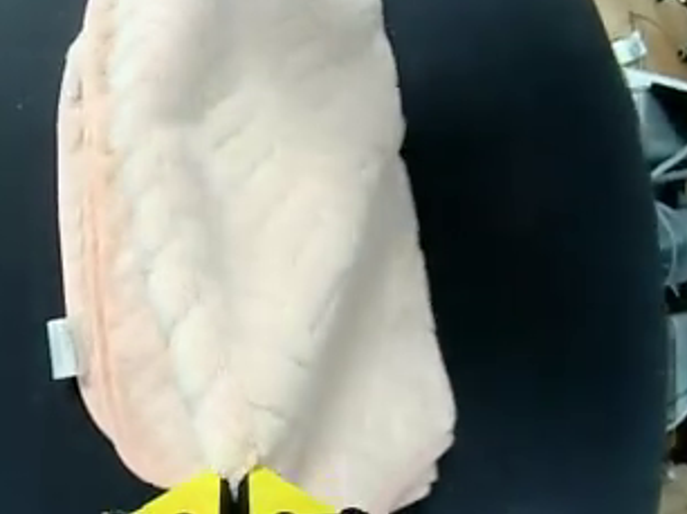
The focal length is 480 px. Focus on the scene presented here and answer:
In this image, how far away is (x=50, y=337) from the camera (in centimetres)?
21.5

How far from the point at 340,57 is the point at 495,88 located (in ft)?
0.444

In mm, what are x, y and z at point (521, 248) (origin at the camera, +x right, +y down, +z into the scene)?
(113, -7, 285)

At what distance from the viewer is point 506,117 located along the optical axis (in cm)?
29.8

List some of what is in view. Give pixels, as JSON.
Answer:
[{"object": "towel", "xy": [245, 200]}]

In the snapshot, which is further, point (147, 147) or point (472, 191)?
point (472, 191)

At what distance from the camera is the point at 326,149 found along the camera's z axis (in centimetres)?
20.6

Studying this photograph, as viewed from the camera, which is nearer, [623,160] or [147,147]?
[147,147]

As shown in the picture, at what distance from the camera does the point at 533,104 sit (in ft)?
1.002

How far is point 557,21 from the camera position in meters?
0.329

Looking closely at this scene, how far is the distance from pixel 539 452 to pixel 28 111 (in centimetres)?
38.4

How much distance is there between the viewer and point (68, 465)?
0.685ft

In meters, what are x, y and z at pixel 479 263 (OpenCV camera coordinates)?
(0.082, 0.003, 0.276)

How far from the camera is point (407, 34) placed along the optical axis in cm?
29.2

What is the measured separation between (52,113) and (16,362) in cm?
15.0

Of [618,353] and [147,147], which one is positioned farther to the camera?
[618,353]

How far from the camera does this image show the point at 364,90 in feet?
0.724

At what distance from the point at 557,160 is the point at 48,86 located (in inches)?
13.16
